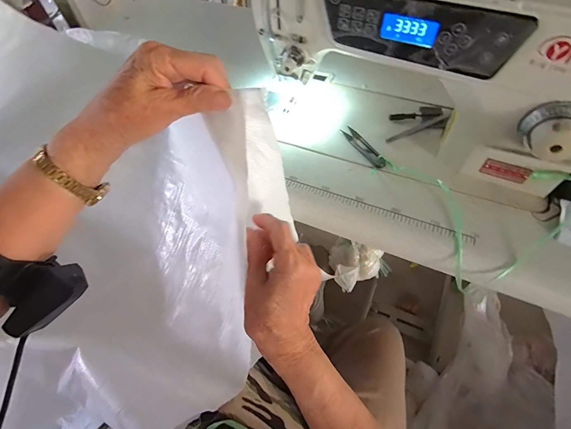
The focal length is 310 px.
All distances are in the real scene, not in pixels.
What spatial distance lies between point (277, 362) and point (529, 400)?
0.809 meters

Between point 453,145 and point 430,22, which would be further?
point 453,145

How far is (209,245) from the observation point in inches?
15.69

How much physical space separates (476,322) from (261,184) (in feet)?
2.728

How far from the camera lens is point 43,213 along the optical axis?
246mm

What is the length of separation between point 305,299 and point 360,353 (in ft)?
0.982

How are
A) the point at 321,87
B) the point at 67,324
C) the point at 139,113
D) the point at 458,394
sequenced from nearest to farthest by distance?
the point at 139,113
the point at 67,324
the point at 321,87
the point at 458,394

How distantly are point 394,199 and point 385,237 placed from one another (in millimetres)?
52

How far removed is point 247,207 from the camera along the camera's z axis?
309mm

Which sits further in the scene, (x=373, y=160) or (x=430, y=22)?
(x=373, y=160)

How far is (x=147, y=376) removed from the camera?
37.1 centimetres

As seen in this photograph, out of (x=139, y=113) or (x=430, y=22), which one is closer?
(x=139, y=113)

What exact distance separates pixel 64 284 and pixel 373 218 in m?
0.341

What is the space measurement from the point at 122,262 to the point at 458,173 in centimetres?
49.4

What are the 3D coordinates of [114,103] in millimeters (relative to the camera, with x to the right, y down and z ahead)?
(-124, -80, 225)

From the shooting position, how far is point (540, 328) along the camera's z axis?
884 mm

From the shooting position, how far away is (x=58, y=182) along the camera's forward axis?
0.802ft

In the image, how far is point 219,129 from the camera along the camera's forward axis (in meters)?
0.259

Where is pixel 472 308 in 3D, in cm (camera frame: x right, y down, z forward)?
(52.1, 26.3, 86.7)

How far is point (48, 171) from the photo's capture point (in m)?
0.240

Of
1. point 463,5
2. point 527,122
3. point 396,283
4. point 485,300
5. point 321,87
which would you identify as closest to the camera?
point 463,5

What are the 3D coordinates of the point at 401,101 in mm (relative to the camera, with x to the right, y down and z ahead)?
(192, -186, 515)

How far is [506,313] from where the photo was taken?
0.929m
